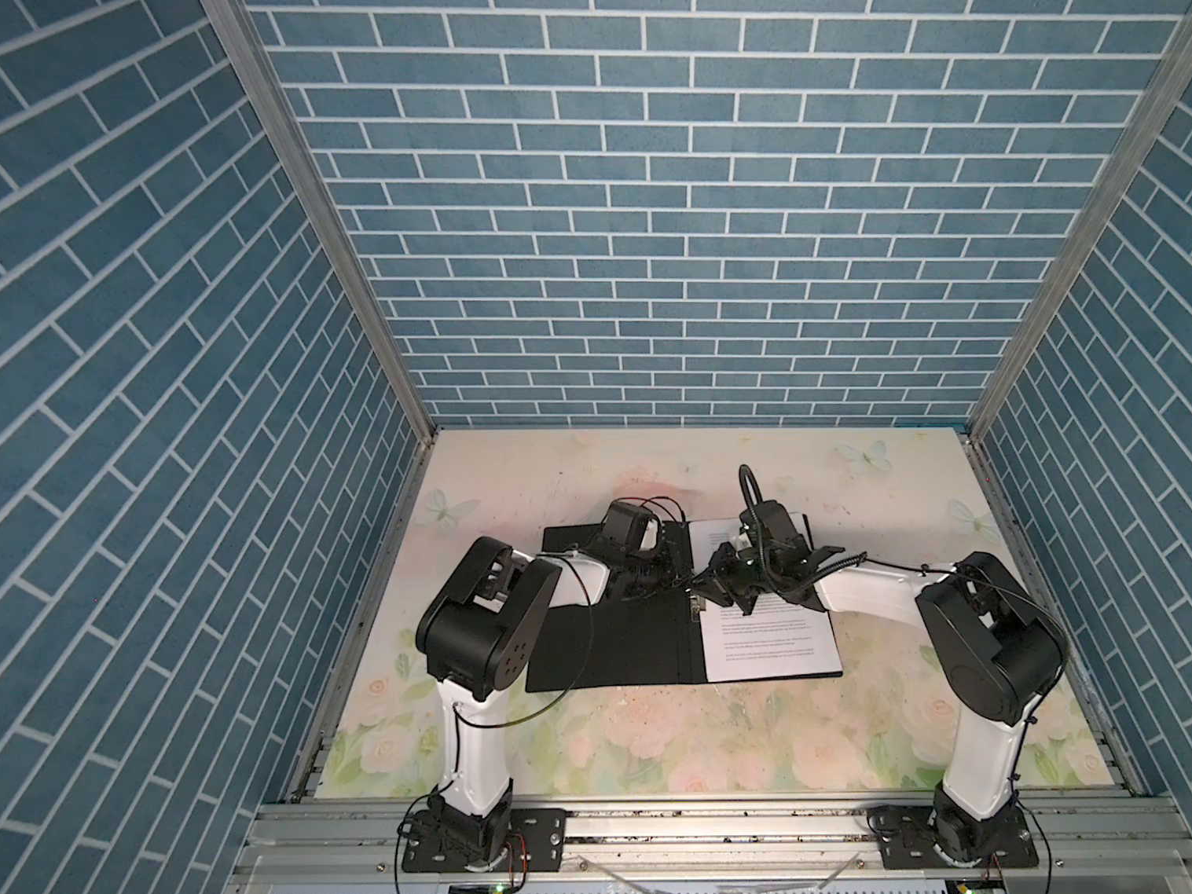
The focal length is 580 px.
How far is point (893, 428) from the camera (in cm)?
128.7
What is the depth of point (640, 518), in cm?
83.9
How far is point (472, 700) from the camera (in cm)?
55.1
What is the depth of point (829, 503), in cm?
111.7
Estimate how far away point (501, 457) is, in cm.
119.8
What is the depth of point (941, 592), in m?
0.53
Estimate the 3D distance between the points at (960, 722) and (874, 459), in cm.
69.0
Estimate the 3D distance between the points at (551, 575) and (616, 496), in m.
0.57
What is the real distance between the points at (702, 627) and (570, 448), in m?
0.49
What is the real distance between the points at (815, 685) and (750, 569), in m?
0.22
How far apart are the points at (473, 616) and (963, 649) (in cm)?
44.4
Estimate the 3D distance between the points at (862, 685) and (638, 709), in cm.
34.5
